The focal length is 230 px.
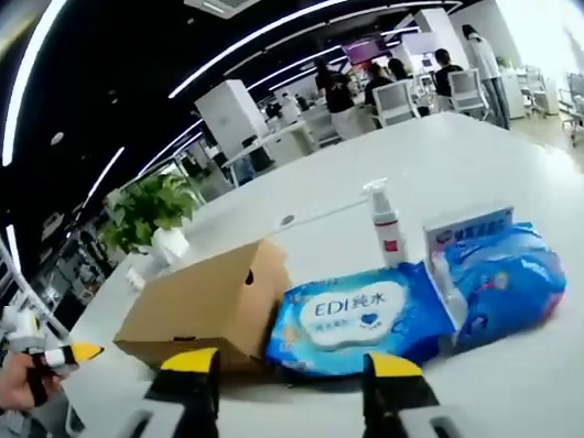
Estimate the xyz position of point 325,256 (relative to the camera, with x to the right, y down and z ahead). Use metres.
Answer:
(0.054, 0.060, 0.363)

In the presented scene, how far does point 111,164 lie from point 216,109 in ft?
9.28

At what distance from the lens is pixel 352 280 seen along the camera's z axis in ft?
0.81

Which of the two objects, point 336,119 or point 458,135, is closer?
point 458,135

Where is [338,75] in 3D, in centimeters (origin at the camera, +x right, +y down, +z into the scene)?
(53.6, -170.1, 230.9)

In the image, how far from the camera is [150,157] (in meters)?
5.34

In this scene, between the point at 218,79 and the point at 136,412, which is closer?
the point at 136,412

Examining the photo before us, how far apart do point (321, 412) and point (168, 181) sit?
751 millimetres

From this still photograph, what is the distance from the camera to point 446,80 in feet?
6.34

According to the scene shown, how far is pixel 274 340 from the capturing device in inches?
8.17

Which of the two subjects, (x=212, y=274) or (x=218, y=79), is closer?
(x=212, y=274)

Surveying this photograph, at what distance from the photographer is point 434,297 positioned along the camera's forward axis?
170mm

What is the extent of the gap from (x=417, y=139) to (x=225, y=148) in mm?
5311

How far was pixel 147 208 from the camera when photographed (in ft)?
2.03

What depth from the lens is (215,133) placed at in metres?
5.17

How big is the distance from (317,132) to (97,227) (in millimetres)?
5806

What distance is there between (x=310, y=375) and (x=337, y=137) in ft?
10.18

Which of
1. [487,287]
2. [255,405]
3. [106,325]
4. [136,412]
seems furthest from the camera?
[106,325]

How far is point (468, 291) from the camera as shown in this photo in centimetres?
14.7

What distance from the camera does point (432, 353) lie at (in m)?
0.15

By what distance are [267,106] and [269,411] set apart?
6.59 metres

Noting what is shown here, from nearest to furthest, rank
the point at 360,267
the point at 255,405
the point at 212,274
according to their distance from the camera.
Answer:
the point at 255,405 → the point at 212,274 → the point at 360,267

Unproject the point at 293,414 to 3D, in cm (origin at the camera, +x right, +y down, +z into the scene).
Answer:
(0.2, 18.7, 16.5)
